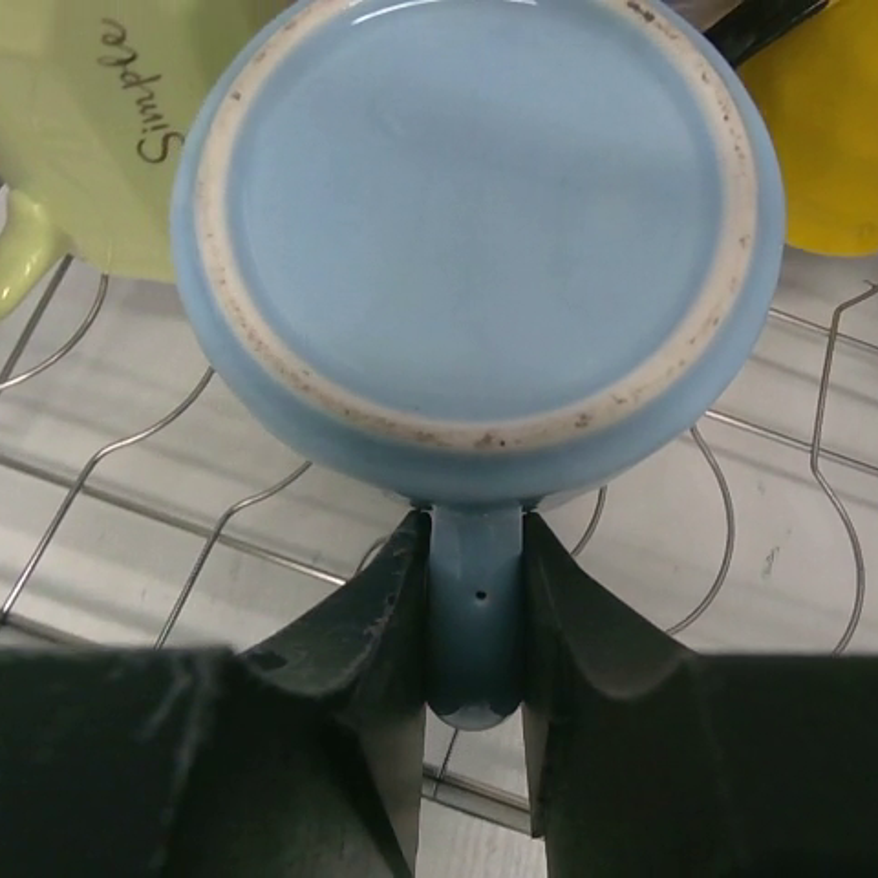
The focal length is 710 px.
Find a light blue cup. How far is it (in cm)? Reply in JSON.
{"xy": [478, 229], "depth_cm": 10.7}
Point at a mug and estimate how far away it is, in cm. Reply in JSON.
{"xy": [75, 96], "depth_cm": 13.7}
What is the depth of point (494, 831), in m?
0.20
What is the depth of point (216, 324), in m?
0.10
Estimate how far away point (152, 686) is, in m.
0.03
